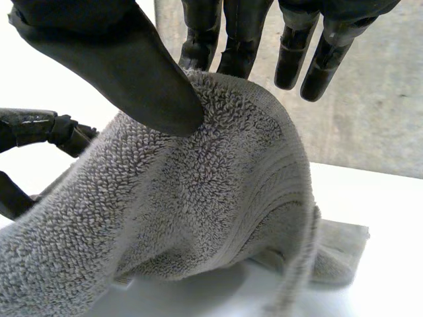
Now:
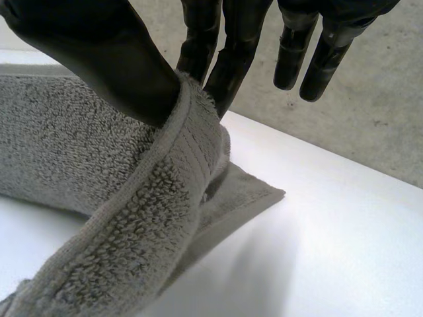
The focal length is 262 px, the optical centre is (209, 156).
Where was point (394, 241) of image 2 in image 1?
out of view
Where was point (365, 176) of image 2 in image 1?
out of view
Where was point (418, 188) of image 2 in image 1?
out of view
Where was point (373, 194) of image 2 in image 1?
out of view
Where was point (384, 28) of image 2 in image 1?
out of view
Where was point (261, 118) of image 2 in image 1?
[397, 169]
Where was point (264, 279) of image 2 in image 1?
out of view
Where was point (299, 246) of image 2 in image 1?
out of view
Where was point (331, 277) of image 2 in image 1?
out of view
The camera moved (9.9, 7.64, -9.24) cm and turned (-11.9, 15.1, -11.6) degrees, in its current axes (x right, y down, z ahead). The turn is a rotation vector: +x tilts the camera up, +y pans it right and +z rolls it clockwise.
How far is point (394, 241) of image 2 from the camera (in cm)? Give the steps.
Same point in image 1: out of view, so can't triangulate
Estimated depth ~ 38.4 cm
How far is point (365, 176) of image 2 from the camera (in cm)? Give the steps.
Same point in image 1: out of view, so can't triangulate
Estimated depth ~ 57.7 cm
